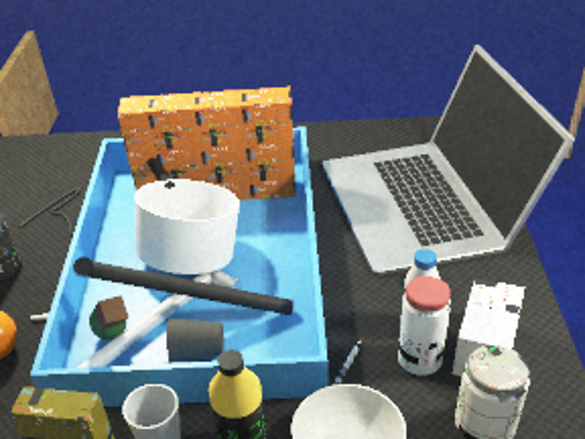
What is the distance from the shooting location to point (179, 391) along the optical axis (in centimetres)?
95.8

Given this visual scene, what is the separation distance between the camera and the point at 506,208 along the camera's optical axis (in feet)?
3.94

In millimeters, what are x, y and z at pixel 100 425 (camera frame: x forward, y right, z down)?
(776, -217, 233)

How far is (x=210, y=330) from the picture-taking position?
99.8 cm

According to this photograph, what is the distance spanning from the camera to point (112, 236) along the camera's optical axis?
50.09 inches

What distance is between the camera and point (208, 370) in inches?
36.75

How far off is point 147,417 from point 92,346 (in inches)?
8.41

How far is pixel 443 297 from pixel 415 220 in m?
0.35

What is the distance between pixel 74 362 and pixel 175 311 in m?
0.17

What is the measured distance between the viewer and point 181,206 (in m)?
1.25

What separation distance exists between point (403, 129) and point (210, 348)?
738mm

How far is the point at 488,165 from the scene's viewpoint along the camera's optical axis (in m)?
1.26

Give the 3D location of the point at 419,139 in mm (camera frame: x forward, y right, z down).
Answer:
(1490, 261, -163)

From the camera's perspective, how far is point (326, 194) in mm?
1353
